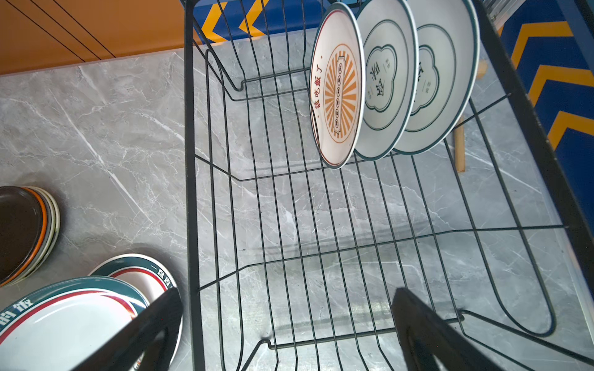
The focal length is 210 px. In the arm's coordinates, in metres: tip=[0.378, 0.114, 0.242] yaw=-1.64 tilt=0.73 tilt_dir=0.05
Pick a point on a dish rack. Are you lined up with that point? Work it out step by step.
Dish rack: pixel (308, 238)
Going straight down, the gripper lands at: (304, 256)
Gap right in the picture ≈ 0.006 m
Gap up in the picture ≈ 0.023 m
Picture right, in the arm's axes = (cos(yaw), sin(yaw)) = (cos(-1.64), sin(-1.64)) = (-0.069, -0.998)
Picture up, in the arm's axes = (-sin(yaw), cos(yaw)) = (0.998, -0.069)
Move = gap right * picture right + gap up * picture up = 0.006 * (-0.069, -0.998) + 0.023 * (0.998, -0.069) = (0.023, -0.008) m
Target = tip + move = (0.378, 0.114) + (0.023, -0.008) = (0.401, 0.106) m
Distance to move = sqrt(0.023^2 + (-0.008)^2) = 0.024 m
Lined up (within 0.02 m)? 0.024 >= 0.02, so no
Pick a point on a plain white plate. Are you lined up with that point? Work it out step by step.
Plain white plate: pixel (446, 21)
Going straight down, the gripper lands at: (304, 256)
Gap right in the picture ≈ 0.151 m
Gap up in the picture ≈ 0.220 m
Picture right, in the arm's axes = (cos(yaw), sin(yaw)) = (cos(-1.64), sin(-1.64)) = (-0.069, -0.998)
Picture up, in the arm's axes = (-sin(yaw), cos(yaw)) = (0.998, -0.069)
Move = gap right * picture right + gap up * picture up = 0.151 * (-0.069, -0.998) + 0.220 * (0.998, -0.069) = (0.209, -0.166) m
Target = tip + move = (0.378, 0.114) + (0.209, -0.166) = (0.587, -0.052) m
Distance to move = sqrt(0.209^2 + (-0.166)^2) = 0.267 m
Lined up (within 0.02 m)? 0.267 >= 0.02, so no
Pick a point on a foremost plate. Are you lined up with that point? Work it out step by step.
Foremost plate: pixel (337, 78)
Going straight down, the gripper lands at: (304, 256)
Gap right in the picture ≈ 0.049 m
Gap up in the picture ≈ 0.205 m
Picture right, in the arm's axes = (cos(yaw), sin(yaw)) = (cos(-1.64), sin(-1.64)) = (-0.069, -0.998)
Picture up, in the arm's axes = (-sin(yaw), cos(yaw)) = (0.998, -0.069)
Move = gap right * picture right + gap up * picture up = 0.049 * (-0.069, -0.998) + 0.205 * (0.998, -0.069) = (0.201, -0.063) m
Target = tip + move = (0.378, 0.114) + (0.201, -0.063) = (0.579, 0.051) m
Distance to move = sqrt(0.201^2 + (-0.063)^2) = 0.211 m
Lined up (within 0.02 m)? 0.211 >= 0.02, so no
